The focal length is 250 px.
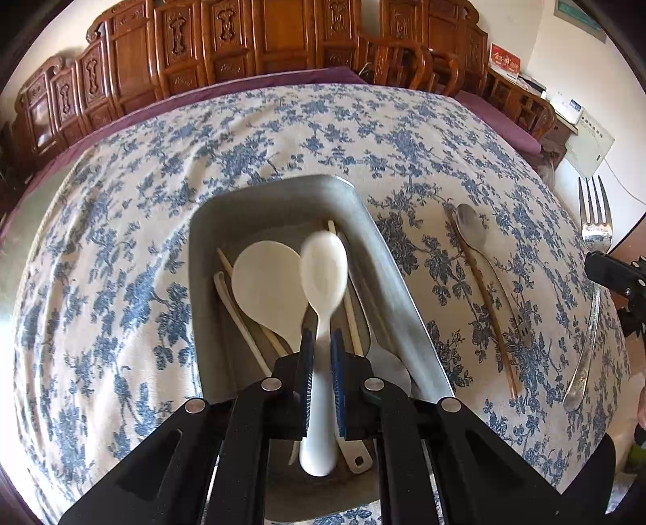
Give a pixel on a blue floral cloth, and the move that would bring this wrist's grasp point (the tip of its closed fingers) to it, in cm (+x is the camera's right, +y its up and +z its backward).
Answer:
(122, 243), offset (-22.2, 7.0, -7.7)

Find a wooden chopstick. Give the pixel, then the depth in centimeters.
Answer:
(489, 307), 19.0 centimeters

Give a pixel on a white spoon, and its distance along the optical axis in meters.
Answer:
(324, 275), 0.148 meters

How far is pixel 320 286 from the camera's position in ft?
0.48

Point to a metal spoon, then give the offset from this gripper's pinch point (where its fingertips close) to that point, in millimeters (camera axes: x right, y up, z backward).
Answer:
[477, 245], offset (163, 66, -94)

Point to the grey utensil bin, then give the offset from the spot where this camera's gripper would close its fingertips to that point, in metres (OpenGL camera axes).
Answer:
(387, 266), offset (0.041, 0.040, -0.022)

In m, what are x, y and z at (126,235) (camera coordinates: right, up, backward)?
(-0.222, 0.045, -0.213)

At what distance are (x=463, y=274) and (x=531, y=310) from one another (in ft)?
0.32

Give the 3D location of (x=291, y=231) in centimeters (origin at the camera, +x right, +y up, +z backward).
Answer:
(-2.7, 3.8, -21.4)

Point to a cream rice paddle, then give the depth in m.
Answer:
(264, 288), 0.169 m

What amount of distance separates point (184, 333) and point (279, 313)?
0.08 m

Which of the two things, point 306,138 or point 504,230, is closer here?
point 504,230

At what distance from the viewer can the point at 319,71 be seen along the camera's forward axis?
2.626ft

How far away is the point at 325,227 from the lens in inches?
8.61

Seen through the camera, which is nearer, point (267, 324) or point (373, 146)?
point (267, 324)

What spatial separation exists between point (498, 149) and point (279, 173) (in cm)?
43.9

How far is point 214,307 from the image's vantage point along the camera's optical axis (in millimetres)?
164

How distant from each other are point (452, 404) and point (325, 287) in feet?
0.32

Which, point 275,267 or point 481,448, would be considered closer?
point 481,448

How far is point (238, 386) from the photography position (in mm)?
152

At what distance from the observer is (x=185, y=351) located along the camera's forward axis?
0.16 metres

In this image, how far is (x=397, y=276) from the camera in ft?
0.47

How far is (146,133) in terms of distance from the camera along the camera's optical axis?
0.33m
